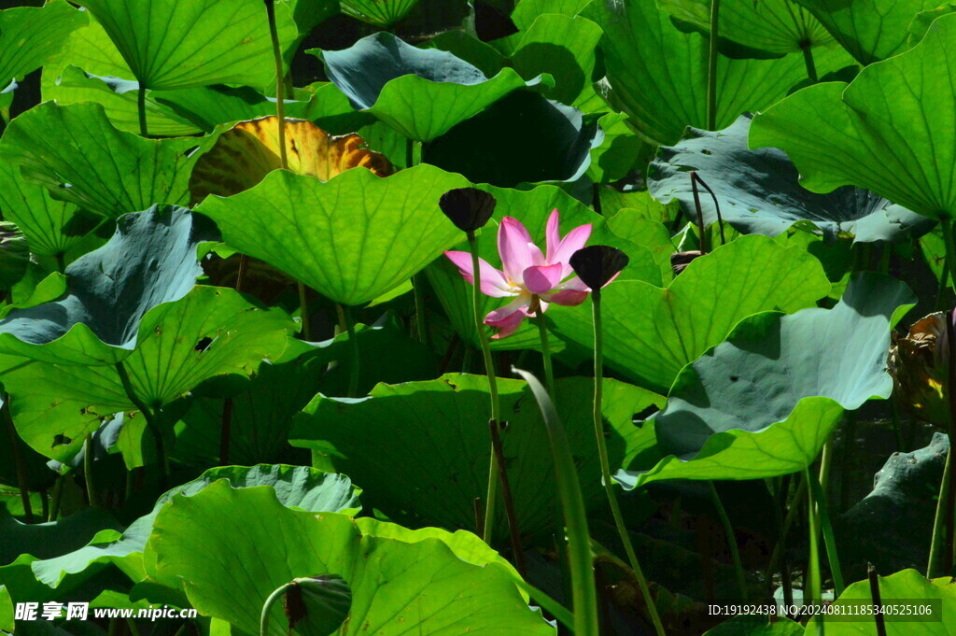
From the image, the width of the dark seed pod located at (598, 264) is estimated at 0.07 m.
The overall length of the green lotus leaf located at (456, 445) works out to 0.53 m.
